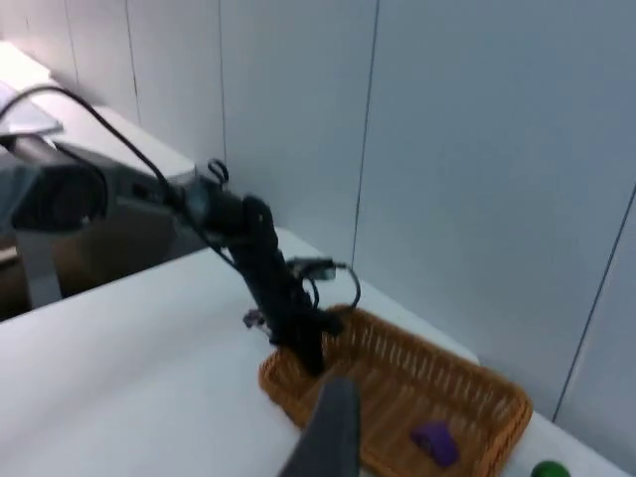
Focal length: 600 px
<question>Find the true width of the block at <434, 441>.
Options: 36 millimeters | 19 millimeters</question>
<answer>36 millimeters</answer>
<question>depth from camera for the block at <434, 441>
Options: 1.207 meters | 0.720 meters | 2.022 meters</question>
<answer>0.720 meters</answer>
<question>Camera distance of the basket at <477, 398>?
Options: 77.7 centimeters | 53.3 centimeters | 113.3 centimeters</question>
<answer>77.7 centimeters</answer>
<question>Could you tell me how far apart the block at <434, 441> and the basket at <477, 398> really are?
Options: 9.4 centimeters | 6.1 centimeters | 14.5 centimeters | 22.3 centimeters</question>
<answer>9.4 centimeters</answer>
